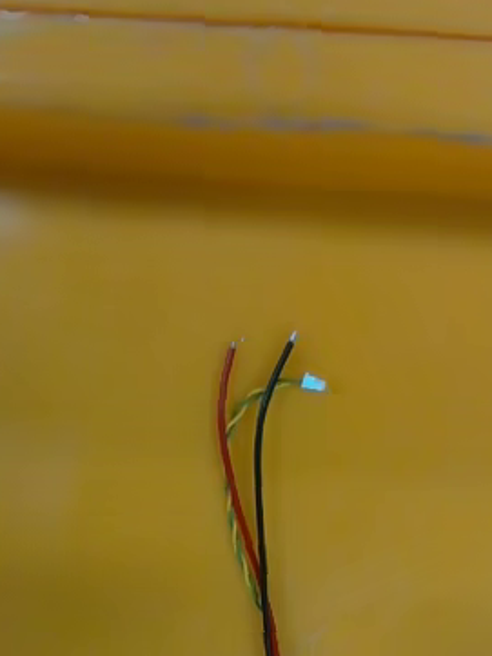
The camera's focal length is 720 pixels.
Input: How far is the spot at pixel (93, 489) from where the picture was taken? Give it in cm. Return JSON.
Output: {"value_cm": 20.6}
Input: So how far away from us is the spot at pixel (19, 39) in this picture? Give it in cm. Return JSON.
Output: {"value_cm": 13.1}
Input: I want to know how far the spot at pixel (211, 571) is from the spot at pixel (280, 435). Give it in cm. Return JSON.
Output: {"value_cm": 4.6}
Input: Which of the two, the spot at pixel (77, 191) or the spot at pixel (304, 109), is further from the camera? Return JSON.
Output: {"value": "spot at pixel (77, 191)"}
